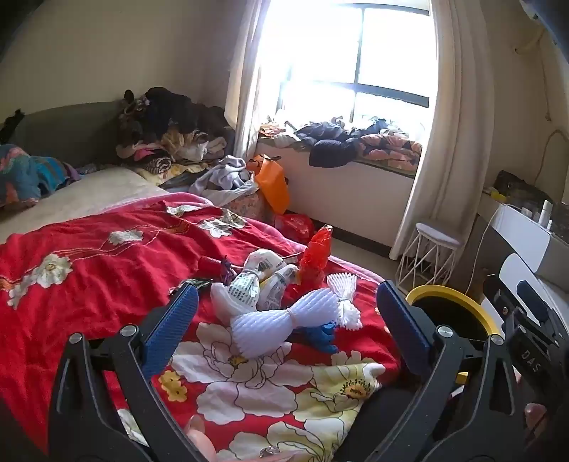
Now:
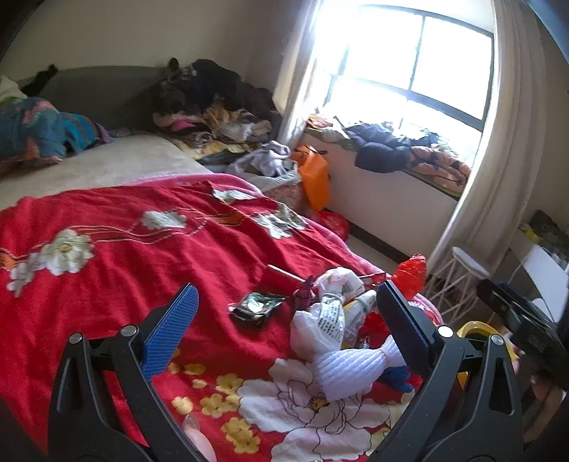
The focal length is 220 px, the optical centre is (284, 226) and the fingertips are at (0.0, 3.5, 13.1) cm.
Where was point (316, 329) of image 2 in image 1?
[227, 295]
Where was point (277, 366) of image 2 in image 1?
[201, 329]
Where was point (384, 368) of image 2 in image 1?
[293, 327]
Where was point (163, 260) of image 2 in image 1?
[123, 265]
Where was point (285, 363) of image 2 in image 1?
[207, 326]
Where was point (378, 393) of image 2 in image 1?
[298, 353]
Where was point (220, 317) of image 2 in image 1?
[161, 297]
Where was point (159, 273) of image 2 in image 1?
[120, 273]
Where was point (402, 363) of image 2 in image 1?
[317, 323]
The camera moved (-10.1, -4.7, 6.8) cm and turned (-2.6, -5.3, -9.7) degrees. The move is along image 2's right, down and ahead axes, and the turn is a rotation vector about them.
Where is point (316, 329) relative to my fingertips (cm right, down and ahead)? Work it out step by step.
Match in image 1: (227, 295)
Lens distortion: too large to triangulate
Depth ≈ 22.4 cm
Right of the camera ≈ 3.6 cm
Down from the camera ≈ 11.5 cm
From the fingertips = (right, down, depth) - fingertips = (3.6, 11.5, 22.4) - (0.0, 3.5, 13.1) = (3.6, 8.0, 9.3) cm
If I closed now, would that point be between the fingertips? no
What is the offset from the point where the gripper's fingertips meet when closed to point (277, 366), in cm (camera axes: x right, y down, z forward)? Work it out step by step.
Match in image 1: (201, 329)
Lens distortion: too large to triangulate
Depth ≈ 20.6 cm
Right of the camera ≈ -0.8 cm
Down from the camera ≈ 15.5 cm
From the fingertips = (right, down, depth) - fingertips = (-0.8, 15.5, 20.6) - (0.0, 3.5, 13.1) = (-0.8, 12.0, 7.5) cm
If I closed now, would that point be between the fingertips? no
